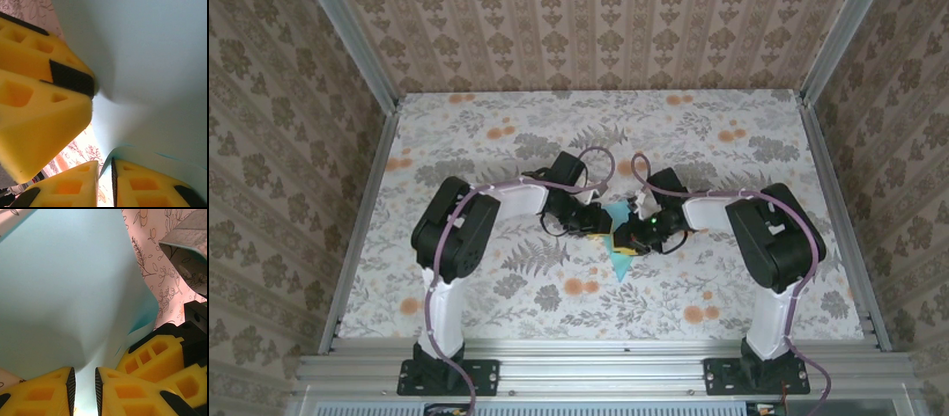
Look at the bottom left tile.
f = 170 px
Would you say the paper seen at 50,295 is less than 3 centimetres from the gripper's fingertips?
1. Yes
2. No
2. No
